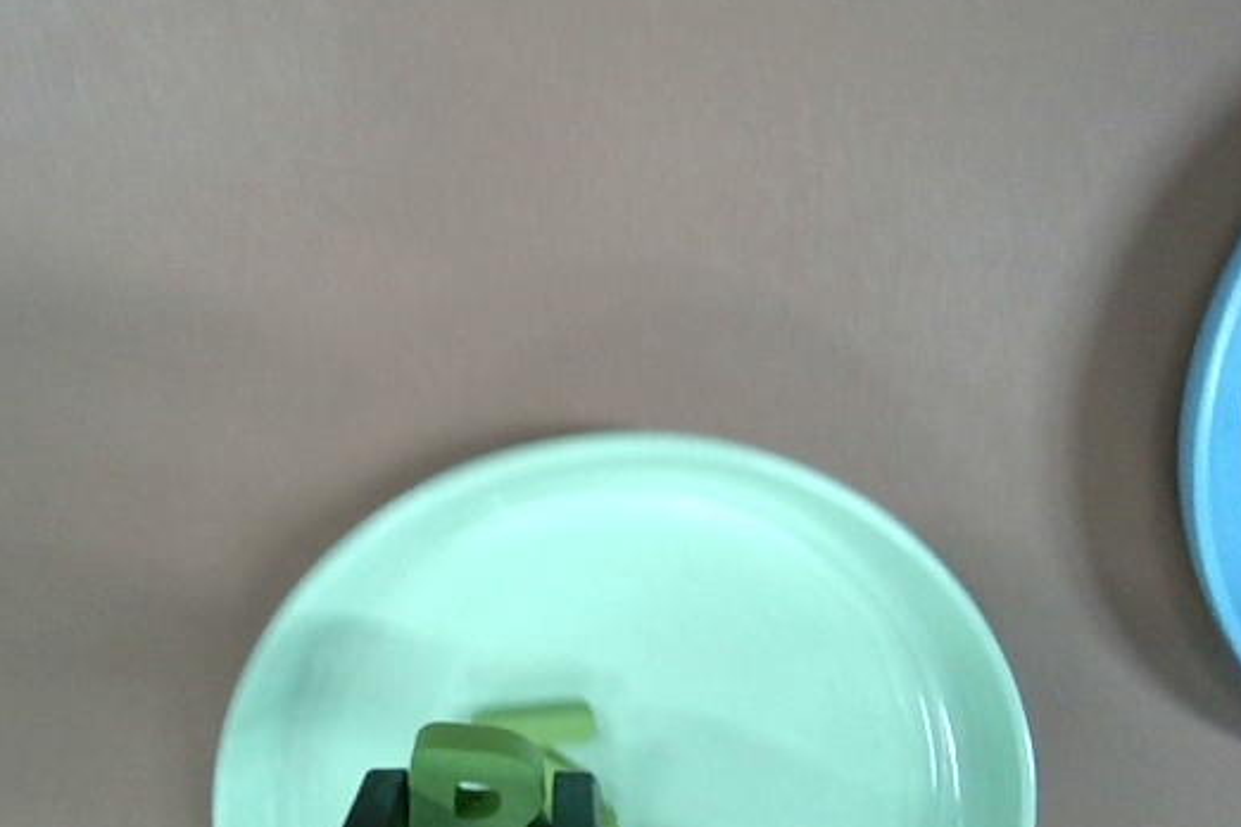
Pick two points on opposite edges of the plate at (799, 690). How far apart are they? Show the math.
True span ≈ 18.0 cm
Edge pixels: (265, 636), (1029, 752)
Apparent span = sqrt((1029 - 265)^2 + (752 - 636)^2) = 773 px
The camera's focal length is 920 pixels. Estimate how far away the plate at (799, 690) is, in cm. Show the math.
Distance from the camera = focal length * true span / apparent span = 920 * 18.0 / 773 = 21.4 cm
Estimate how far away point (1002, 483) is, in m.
0.231
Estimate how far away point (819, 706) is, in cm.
23.7
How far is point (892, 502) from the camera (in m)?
0.232
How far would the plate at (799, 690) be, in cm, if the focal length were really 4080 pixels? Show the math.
Distance from the camera = focal length * true span / apparent span = 4080 * 18.0 / 773 = 95.0 cm
